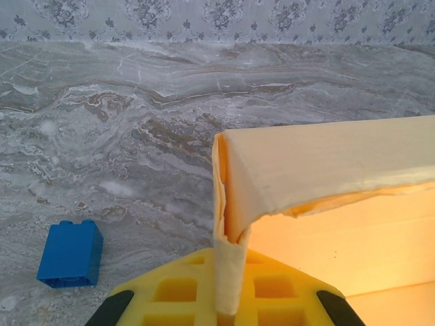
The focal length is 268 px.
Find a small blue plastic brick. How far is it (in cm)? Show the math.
Position in the image: (70, 253)
Edge pixels: (66, 287), (75, 223)
Apparent size = √((75 − 66)² + (287 − 223)²) = 65 px
Actual size ≈ 4.9 cm
Depth = focal length × actual size / apparent size = 268 × 4.9 / 65 = 20.2 cm
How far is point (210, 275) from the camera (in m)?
0.07
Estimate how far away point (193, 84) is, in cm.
36.4
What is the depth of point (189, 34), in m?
0.44
